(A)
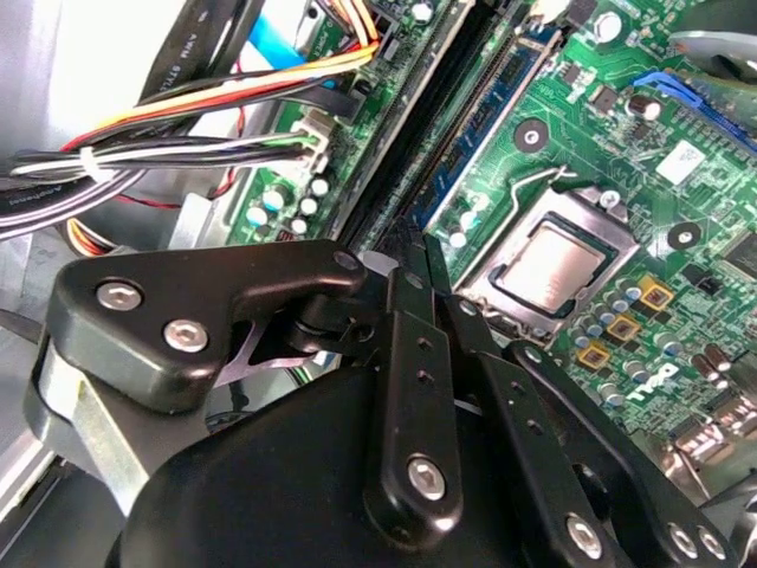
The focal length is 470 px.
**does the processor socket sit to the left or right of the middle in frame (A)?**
right

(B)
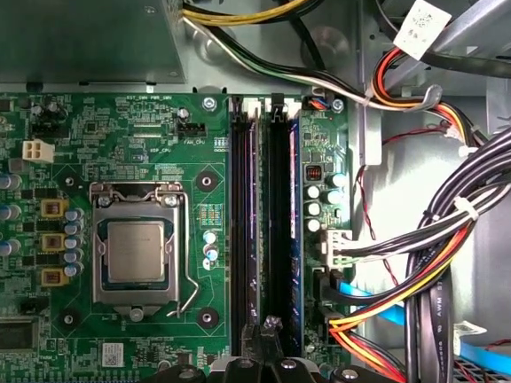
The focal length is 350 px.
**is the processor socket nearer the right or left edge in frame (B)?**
left

